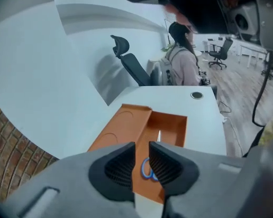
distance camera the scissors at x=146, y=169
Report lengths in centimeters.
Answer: Roughly 20.4 cm.
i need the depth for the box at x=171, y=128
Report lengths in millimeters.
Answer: 261 mm from the camera.
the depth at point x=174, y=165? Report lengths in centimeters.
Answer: Looks like 6.1 cm.
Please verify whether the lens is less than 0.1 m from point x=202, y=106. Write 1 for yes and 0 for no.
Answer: 0
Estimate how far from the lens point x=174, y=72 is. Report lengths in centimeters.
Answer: Roughly 55.2 cm.
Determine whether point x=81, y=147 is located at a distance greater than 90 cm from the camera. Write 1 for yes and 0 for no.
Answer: 0
